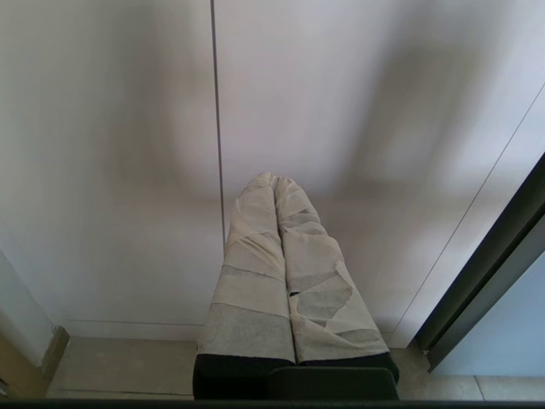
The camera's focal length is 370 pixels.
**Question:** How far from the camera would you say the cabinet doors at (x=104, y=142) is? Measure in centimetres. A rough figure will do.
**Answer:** Somewhere near 56 cm.

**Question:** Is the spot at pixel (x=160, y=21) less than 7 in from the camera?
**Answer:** no

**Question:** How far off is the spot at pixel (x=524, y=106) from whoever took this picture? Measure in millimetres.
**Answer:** Estimated at 571 mm.

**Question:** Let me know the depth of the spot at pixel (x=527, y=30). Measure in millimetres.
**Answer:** Roughly 492 mm.

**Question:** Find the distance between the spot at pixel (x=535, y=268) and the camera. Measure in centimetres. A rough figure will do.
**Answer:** The depth is 72 cm.

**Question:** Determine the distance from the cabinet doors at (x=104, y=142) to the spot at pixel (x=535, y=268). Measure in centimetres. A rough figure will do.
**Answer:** The distance is about 80 cm.

